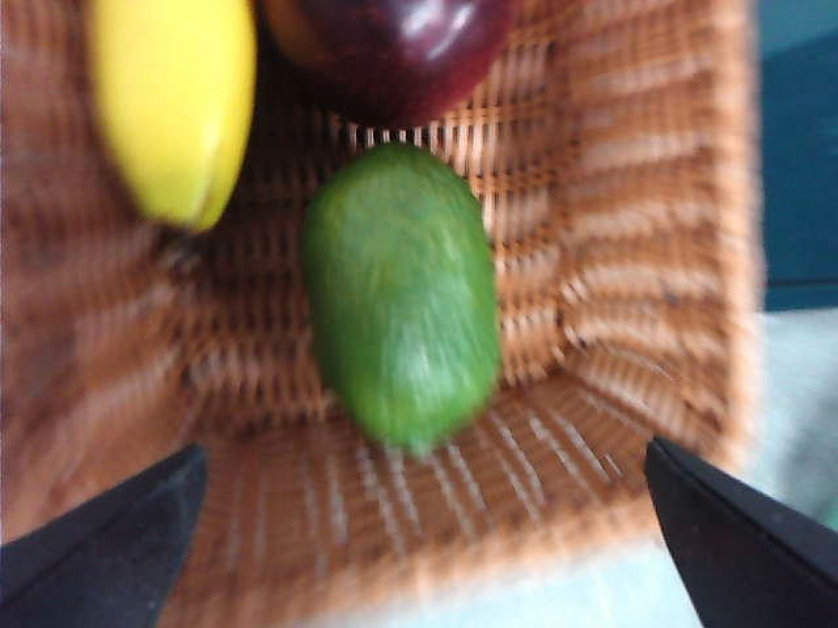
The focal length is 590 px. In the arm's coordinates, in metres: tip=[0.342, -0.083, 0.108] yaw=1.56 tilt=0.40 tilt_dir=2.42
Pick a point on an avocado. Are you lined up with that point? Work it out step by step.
Avocado: at (402, 296)
Spot straight below the gripper: (396, 416)
Gap right in the image: about 0.002 m
Gap up in the image: about 0.032 m
Image right, in the arm's axes = (cos(yaw), sin(yaw)) = (cos(1.56), sin(1.56)) = (0.011, 1.000)
Image up, in the arm's axes = (-sin(yaw), cos(yaw)) = (-1.000, 0.011)
Move = gap right * image right + gap up * image up = 0.002 * (0.011, 1.000) + 0.032 * (-1.000, 0.011) = (-0.032, 0.002) m
Goal = tip + move = (0.342, -0.083) + (-0.032, 0.002) = (0.310, -0.081) m
Distance to move = sqrt((-0.032)^2 + 0.002^2) = 0.032 m
Lined up (within 0.02 m)? 0.032 >= 0.02, so no
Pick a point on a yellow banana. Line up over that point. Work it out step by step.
Yellow banana: at (177, 104)
Spot straight below the gripper: (396, 416)
Gap right in the image: about -0.053 m
Gap up in the image: about 0.081 m
Image right, in the arm's axes = (cos(yaw), sin(yaw)) = (cos(1.56), sin(1.56)) = (0.011, 1.000)
Image up, in the arm's axes = (-sin(yaw), cos(yaw)) = (-1.000, 0.011)
Move = gap right * image right + gap up * image up = -0.053 * (0.011, 1.000) + 0.081 * (-1.000, 0.011) = (-0.082, -0.052) m
Goal = tip + move = (0.342, -0.083) + (-0.082, -0.052) = (0.260, -0.135) m
Distance to move = sqrt((-0.082)^2 + (-0.052)^2) = 0.097 m
Lined up already (within 0.02 m)? 0.097 >= 0.02, so no
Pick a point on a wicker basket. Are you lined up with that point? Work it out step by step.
Wicker basket: at (630, 262)
Spot straight below the gripper: (396, 416)
Gap right in the image: about 0.080 m
Gap up in the image: about 0.041 m
Image right, in the arm's axes = (cos(yaw), sin(yaw)) = (cos(1.56), sin(1.56)) = (0.011, 1.000)
Image up, in the arm's axes = (-sin(yaw), cos(yaw)) = (-1.000, 0.011)
Move = gap right * image right + gap up * image up = 0.080 * (0.011, 1.000) + 0.041 * (-1.000, 0.011) = (-0.040, 0.080) m
Goal = tip + move = (0.342, -0.083) + (-0.040, 0.080) = (0.302, -0.003) m
Distance to move = sqrt((-0.040)^2 + 0.080^2) = 0.089 m
Lined up (within 0.02 m)? 0.089 >= 0.02, so no
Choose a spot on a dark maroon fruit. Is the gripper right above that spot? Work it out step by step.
Dark maroon fruit: at (393, 46)
Spot straight below the gripper: (396, 416)
Gap right in the image: about -0.001 m
Gap up in the image: about 0.094 m
Image right, in the arm's axes = (cos(yaw), sin(yaw)) = (cos(1.56), sin(1.56)) = (0.011, 1.000)
Image up, in the arm's axes = (-sin(yaw), cos(yaw)) = (-1.000, 0.011)
Move = gap right * image right + gap up * image up = -0.001 * (0.011, 1.000) + 0.094 * (-1.000, 0.011) = (-0.094, 0.000) m
Goal = tip + move = (0.342, -0.083) + (-0.094, 0.000) = (0.248, -0.083) m
Distance to move = sqrt((-0.094)^2 + 0.000^2) = 0.094 m
Lined up (within 0.02 m)? 0.094 >= 0.02, so no
